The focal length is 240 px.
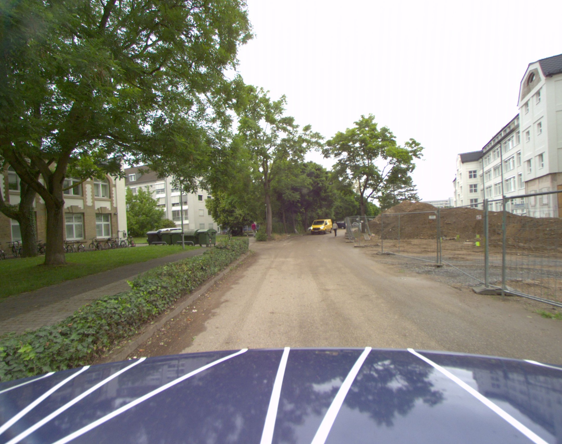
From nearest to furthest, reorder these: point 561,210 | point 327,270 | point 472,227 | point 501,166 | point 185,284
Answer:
point 185,284 < point 327,270 < point 472,227 < point 561,210 < point 501,166

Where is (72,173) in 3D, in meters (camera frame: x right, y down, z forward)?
(-8.41, -1.93, 10.01)

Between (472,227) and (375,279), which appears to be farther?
(472,227)

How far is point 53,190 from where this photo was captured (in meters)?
8.99

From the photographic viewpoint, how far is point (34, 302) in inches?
217

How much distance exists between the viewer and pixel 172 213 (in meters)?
52.6

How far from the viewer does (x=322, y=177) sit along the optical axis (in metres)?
34.3

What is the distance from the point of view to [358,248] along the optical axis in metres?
15.1

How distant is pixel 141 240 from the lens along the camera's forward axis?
3593cm

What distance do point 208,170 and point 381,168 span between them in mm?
21542

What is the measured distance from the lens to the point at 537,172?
29.5 metres

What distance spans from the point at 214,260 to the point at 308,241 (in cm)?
1536

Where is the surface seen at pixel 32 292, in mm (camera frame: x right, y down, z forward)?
(-6376, 1818, 6309)

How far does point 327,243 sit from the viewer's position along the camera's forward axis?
66.0 ft

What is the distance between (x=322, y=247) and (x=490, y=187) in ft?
213

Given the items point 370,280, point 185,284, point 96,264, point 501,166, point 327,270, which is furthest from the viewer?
point 501,166

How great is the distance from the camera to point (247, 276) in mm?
8203

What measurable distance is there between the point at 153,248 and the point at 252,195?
9.00 metres

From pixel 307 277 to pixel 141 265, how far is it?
724 cm

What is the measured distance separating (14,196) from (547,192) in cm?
5156

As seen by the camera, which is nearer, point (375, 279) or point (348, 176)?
point (375, 279)

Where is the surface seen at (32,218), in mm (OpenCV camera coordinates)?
(-13825, -173, 13783)

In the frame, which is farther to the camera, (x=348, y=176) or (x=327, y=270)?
(x=348, y=176)
